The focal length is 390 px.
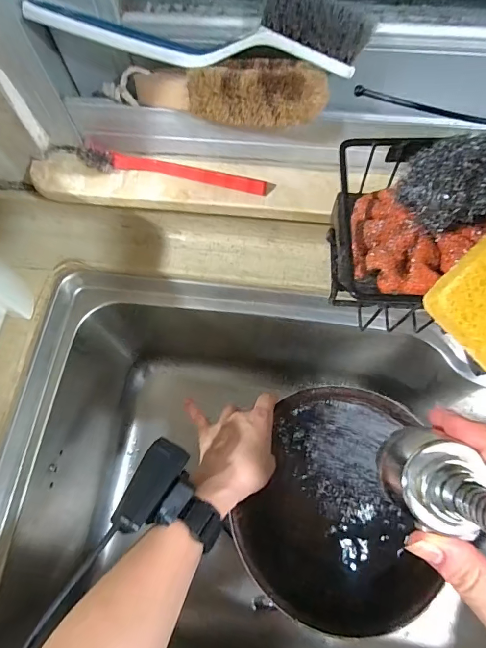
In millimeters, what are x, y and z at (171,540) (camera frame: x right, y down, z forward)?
(-53, 159, 289)

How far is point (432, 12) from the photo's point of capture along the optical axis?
28.8cm

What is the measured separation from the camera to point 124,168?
355 millimetres

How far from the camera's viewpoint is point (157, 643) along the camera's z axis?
0.872 ft

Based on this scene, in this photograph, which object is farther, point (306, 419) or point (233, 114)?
point (306, 419)

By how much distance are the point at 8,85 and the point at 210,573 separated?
64.1 cm

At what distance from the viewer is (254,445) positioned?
374 mm

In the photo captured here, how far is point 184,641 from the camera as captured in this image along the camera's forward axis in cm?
55.5

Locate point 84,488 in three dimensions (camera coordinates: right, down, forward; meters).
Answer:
(-0.198, 0.205, 0.488)

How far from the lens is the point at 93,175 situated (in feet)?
1.18

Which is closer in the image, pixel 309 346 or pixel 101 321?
pixel 101 321

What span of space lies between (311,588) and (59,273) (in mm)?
435

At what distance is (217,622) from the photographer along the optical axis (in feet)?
1.85

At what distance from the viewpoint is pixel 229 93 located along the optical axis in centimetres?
28.2

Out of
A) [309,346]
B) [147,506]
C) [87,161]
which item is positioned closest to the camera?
[147,506]

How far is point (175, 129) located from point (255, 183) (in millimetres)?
82

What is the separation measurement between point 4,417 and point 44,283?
143mm

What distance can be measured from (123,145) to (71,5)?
0.10m

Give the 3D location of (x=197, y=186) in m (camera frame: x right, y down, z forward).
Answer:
(-0.042, -0.124, 0.355)

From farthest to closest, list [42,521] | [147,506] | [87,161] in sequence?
[42,521] → [87,161] → [147,506]

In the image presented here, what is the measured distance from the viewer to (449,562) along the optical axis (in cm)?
17.9

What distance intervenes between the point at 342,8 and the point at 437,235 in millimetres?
190

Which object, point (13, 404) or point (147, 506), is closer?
point (147, 506)
